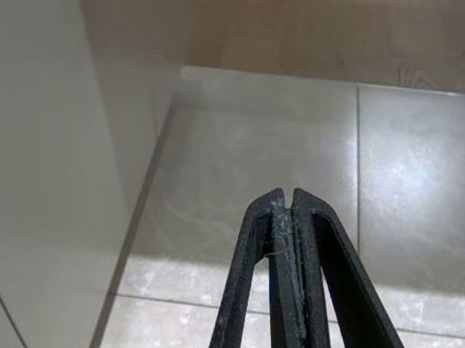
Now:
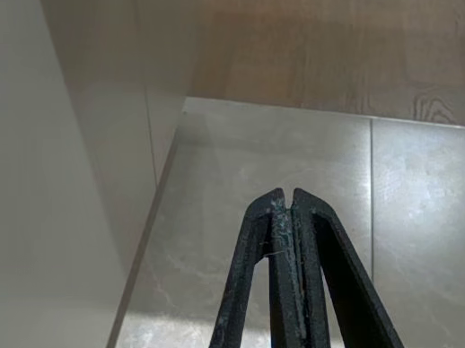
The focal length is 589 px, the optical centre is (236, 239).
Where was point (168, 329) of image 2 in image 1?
[168, 269]
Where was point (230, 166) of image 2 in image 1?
[225, 127]
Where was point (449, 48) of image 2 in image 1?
[432, 23]
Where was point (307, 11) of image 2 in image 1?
out of view
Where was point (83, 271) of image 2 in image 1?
[94, 195]
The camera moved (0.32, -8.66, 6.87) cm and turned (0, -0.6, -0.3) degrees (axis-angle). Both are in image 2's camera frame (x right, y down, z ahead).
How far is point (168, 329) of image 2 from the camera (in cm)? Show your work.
Same point in image 1: (168, 269)
Lens distortion: small
With the camera's turn undone = (168, 269) rotated by (0, 0.6, 0.3) degrees = (174, 269)
Parallax in y = 269 - 329 = -60 px
Pixels from centre = 269 - 239 = 30 px
Depth = (focal length * move down - pixels from centre * move ahead) / parallax = (589 * (-8.66) - 30 * 6.87) / (-60) = (-5100.74 - 206.1) / (-60) = -5306.84 / (-60) = 88.4 cm
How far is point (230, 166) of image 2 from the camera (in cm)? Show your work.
Same point in image 1: (225, 127)
Lens distortion: small
With the camera's turn undone = (225, 127) rotated by (0, 0.6, 0.3) degrees = (232, 127)
Parallax in y = 127 - 166 = -39 px
Pixels from centre = 127 - 239 = -112 px
Depth = (focal length * move down - pixels from centre * move ahead) / parallax = (589 * (-8.66) - (-112) * 6.87) / (-39) = (-5100.74 - (-769.44)) / (-39) = -4331.3 / (-39) = 111.1 cm
